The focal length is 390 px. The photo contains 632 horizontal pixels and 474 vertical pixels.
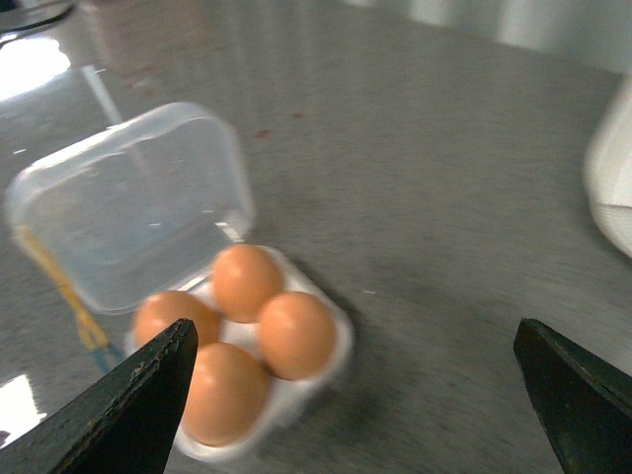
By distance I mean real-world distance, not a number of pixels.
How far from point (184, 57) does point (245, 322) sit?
1.719ft

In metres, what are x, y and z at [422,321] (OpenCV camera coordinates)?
(0.065, 0.049, 0.243)

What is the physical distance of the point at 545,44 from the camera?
1.521 ft

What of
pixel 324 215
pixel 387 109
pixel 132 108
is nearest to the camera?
pixel 324 215

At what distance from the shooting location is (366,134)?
1.275 ft

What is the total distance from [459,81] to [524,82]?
66mm

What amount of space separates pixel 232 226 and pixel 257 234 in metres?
0.061

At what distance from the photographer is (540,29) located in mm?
463

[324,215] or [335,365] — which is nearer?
[335,365]

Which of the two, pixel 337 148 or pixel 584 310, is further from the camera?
pixel 337 148

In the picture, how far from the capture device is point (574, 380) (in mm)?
80

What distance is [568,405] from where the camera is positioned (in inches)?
3.23

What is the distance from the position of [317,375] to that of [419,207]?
16.9 centimetres

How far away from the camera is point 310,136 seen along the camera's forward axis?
0.400m

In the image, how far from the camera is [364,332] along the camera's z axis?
0.244 metres

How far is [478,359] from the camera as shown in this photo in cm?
22.2

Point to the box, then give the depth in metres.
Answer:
[326,369], 0.195 metres

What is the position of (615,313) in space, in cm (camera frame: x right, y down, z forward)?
(17.6, 4.2, 22.9)
